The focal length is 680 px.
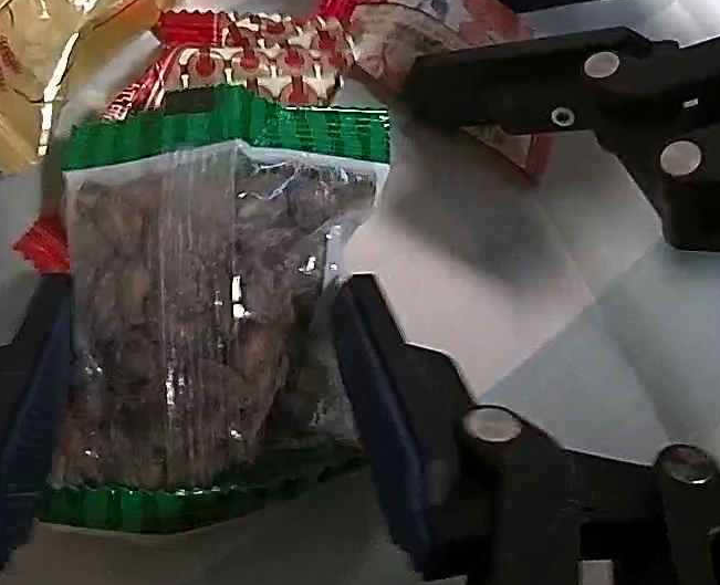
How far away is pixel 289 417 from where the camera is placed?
11.4cm

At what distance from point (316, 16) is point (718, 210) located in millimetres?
107

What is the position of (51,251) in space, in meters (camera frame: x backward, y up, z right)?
(-0.121, 0.006, -0.058)

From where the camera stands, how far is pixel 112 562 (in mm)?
117

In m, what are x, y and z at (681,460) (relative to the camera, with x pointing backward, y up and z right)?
(-0.082, -0.024, 0.043)

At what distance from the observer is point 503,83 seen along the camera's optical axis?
0.14 meters

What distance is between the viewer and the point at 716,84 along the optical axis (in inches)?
3.98

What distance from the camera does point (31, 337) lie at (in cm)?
9.4

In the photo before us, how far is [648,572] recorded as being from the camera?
73 millimetres

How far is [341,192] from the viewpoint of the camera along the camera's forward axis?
119 mm

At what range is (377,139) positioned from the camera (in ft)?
0.41

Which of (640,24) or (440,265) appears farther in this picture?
(640,24)

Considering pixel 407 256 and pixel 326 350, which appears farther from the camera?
pixel 407 256

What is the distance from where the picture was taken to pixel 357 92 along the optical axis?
154mm

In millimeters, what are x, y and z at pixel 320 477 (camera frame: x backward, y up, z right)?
(-119, -33, -6)

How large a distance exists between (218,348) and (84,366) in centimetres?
2.3

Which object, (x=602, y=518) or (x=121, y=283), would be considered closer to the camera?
(x=602, y=518)

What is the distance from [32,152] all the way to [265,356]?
0.189ft

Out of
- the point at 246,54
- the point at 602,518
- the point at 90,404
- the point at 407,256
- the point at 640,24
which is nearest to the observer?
the point at 602,518

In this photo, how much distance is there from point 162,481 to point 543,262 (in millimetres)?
101

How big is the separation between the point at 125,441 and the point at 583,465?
0.230 ft

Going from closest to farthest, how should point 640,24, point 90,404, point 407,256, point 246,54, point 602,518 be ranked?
1. point 602,518
2. point 90,404
3. point 246,54
4. point 407,256
5. point 640,24
